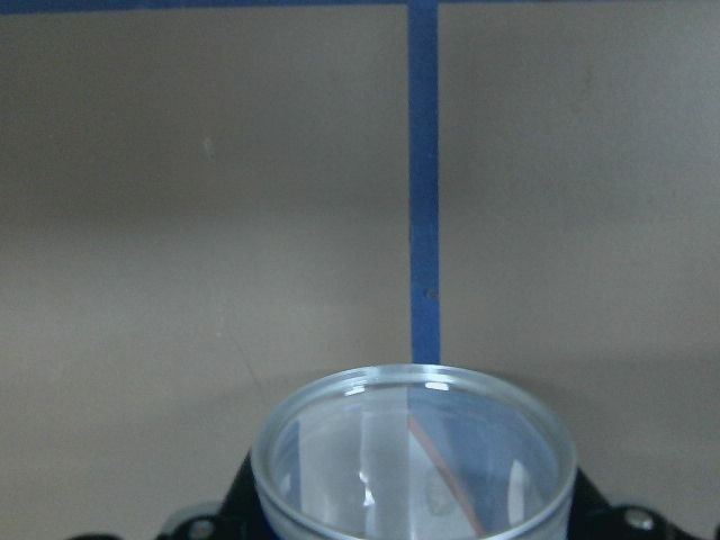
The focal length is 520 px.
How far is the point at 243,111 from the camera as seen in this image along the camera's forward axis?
179 mm

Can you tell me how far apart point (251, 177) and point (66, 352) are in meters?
0.093

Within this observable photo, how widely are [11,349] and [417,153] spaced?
163mm

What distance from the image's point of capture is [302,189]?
0.181 meters

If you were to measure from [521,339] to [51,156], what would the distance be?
177 mm

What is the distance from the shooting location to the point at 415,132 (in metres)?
0.178

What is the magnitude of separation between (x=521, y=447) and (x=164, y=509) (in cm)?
13.3

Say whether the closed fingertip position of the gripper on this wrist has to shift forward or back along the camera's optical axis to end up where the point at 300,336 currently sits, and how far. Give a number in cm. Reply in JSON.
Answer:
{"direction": "forward", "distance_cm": 2.7}

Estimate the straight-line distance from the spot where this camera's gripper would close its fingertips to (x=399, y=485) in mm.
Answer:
12

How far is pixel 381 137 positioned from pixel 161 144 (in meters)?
0.076

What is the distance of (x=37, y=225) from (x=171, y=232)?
0.048 meters

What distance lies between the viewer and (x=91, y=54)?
7.01 inches

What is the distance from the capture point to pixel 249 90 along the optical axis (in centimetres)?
17.8

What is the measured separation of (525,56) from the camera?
0.175m

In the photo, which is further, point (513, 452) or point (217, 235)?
point (217, 235)

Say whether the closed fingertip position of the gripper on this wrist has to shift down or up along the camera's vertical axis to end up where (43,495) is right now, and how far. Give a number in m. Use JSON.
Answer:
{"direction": "down", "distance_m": 0.027}

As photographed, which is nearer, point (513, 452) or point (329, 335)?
point (513, 452)

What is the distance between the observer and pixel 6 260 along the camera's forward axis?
0.187 meters

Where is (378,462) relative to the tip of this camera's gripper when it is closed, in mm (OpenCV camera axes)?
(-7, 3, 6)

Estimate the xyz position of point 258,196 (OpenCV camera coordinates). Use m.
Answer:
(-0.036, -0.026, 0.182)

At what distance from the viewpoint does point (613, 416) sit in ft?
0.617

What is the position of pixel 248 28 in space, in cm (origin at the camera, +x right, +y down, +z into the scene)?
(-3.8, -8.2, 17.6)

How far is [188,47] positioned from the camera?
0.581 ft

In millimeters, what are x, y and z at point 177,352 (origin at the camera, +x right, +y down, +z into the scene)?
(-67, 29, 189)
